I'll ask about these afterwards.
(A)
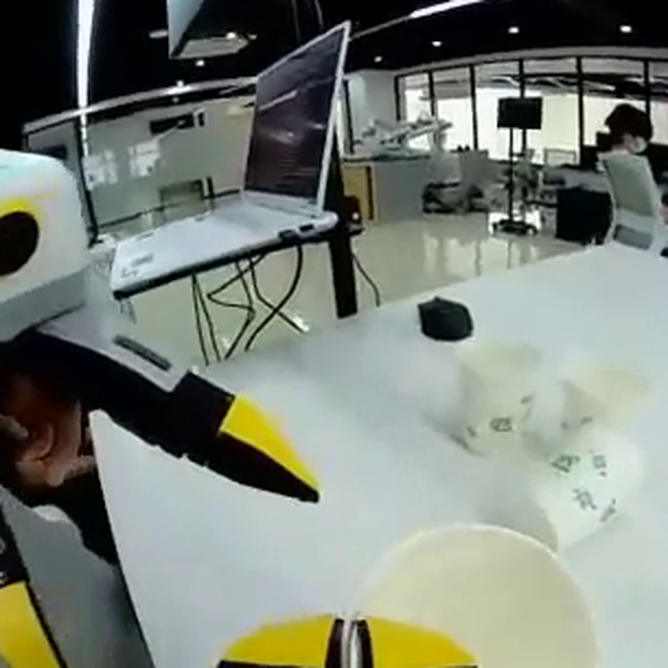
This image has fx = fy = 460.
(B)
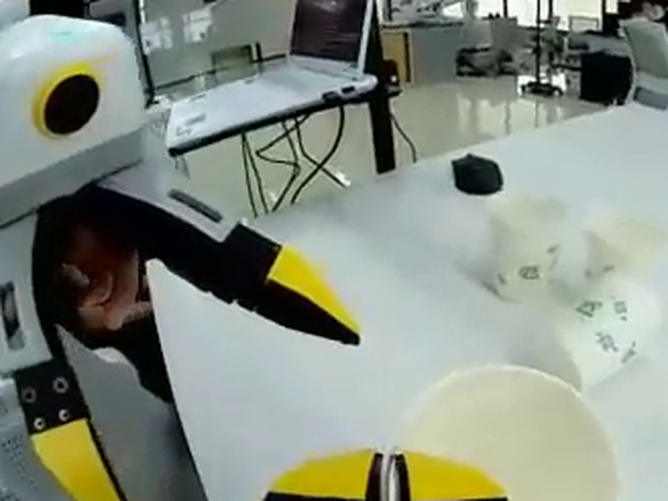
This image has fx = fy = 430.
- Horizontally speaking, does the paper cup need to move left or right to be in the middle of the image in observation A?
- left
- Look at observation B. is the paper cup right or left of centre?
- right
